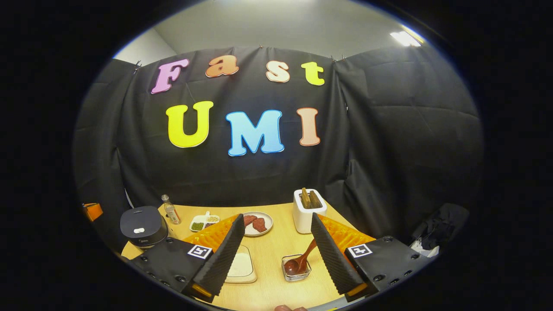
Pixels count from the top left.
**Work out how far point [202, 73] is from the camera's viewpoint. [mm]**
743mm

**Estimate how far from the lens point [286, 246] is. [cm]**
47cm

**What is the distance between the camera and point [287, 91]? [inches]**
37in

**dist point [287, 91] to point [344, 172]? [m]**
0.89m

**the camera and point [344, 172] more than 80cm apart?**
yep

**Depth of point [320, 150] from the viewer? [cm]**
107cm

